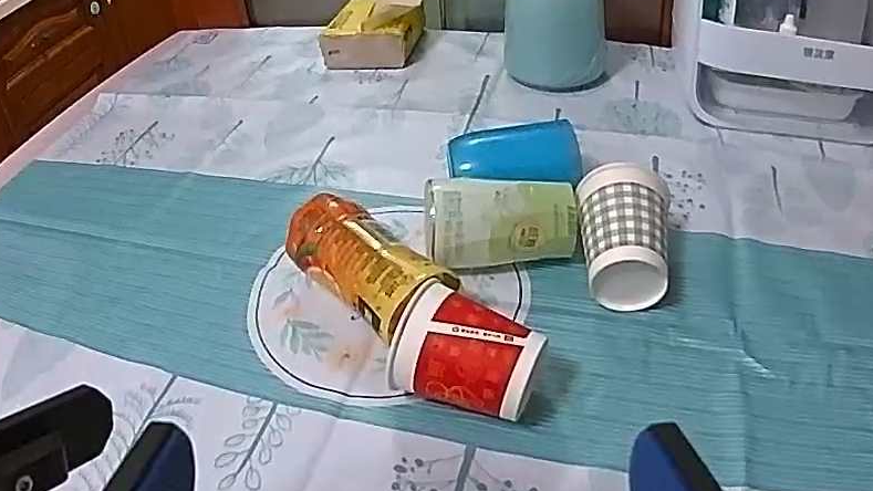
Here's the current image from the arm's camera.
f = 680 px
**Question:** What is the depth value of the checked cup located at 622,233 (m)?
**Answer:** 0.432 m.

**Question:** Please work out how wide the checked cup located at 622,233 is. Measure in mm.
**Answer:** 60 mm.

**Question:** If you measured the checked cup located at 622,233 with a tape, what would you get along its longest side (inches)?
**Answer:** 4.1 in.

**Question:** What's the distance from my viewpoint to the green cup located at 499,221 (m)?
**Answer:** 0.466 m.

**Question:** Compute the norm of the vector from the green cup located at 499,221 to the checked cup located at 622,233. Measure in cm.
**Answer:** 8.6 cm.

